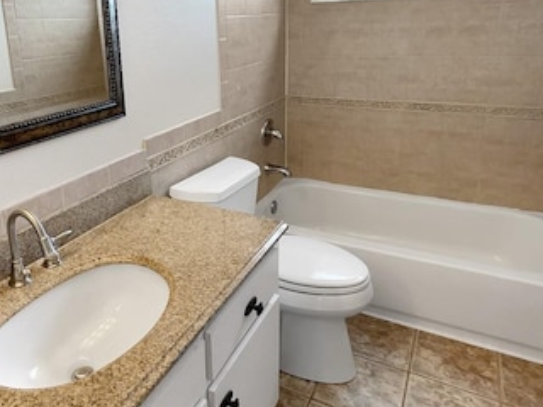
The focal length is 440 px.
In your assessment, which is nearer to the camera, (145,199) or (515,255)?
(145,199)

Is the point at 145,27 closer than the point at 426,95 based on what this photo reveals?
Yes

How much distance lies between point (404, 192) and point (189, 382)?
2.05 m

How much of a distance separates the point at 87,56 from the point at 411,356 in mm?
1791

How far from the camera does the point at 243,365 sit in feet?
4.23

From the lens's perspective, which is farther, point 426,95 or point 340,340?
point 426,95

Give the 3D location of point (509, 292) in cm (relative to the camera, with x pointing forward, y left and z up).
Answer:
(207, -95, -34)

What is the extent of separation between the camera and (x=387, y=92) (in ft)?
8.33

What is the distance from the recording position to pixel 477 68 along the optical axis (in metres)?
2.35

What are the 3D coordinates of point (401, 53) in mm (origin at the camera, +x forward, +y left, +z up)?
(2429, -684, 832)

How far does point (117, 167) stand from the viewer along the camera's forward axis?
1.37 meters

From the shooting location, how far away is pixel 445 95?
2449 mm

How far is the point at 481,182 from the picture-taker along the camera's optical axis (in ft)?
8.49

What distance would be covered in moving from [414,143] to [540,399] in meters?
1.26

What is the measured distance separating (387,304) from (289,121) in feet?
3.88

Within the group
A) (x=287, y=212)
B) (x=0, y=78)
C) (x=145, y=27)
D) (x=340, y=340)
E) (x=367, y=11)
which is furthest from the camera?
(x=287, y=212)

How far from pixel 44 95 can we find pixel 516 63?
2.20 metres

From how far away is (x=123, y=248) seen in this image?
47.0 inches

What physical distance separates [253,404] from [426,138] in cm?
175

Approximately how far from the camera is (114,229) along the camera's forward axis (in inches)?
50.8

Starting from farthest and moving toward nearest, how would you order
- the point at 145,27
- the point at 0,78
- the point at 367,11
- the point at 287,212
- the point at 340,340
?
the point at 287,212, the point at 367,11, the point at 340,340, the point at 145,27, the point at 0,78

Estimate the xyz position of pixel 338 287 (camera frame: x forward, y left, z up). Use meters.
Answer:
(1.76, -0.23, -0.29)

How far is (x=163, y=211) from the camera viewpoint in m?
1.43
